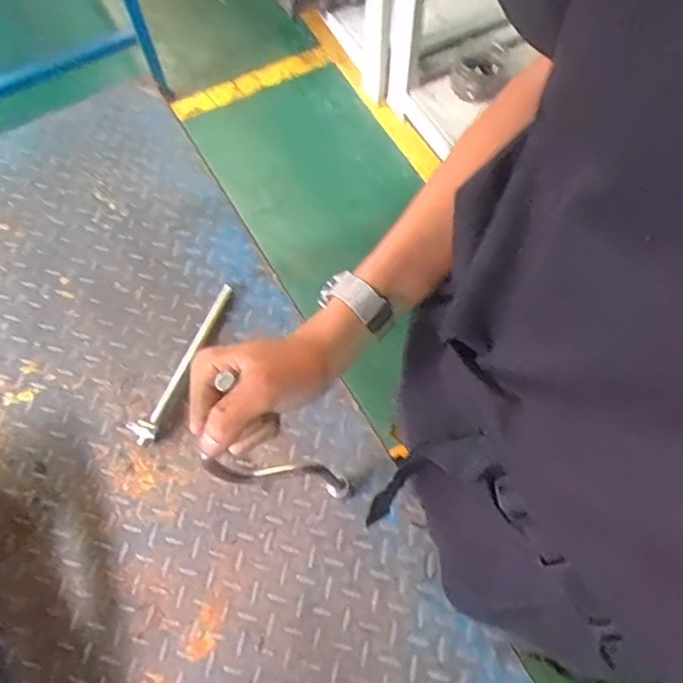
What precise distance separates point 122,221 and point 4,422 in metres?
0.32

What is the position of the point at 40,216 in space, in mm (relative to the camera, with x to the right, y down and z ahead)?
(-451, -187, 877)

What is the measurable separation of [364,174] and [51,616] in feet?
4.77

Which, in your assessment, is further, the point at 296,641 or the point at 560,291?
the point at 296,641

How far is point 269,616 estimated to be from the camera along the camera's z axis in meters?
0.67

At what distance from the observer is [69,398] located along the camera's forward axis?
772 mm

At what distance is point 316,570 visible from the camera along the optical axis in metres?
0.69

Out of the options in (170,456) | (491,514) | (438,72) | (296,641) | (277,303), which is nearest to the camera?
(491,514)

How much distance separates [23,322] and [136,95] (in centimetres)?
40.2

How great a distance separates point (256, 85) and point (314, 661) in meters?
1.52

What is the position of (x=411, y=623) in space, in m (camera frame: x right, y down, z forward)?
(0.080, 0.322, 0.669)

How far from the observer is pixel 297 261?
1586 millimetres

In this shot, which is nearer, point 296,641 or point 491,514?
point 491,514

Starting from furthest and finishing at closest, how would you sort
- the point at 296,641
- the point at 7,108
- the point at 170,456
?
1. the point at 7,108
2. the point at 170,456
3. the point at 296,641

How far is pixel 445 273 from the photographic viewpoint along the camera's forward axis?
42.6 centimetres

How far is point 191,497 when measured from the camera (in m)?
0.72

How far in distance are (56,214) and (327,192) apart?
975mm

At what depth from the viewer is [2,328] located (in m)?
0.81

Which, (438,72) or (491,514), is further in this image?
(438,72)

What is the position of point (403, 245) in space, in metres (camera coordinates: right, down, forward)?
(0.045, -0.070, 0.426)

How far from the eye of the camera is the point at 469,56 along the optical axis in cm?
164.6

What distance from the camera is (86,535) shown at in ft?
2.31

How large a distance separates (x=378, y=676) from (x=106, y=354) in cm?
52.1
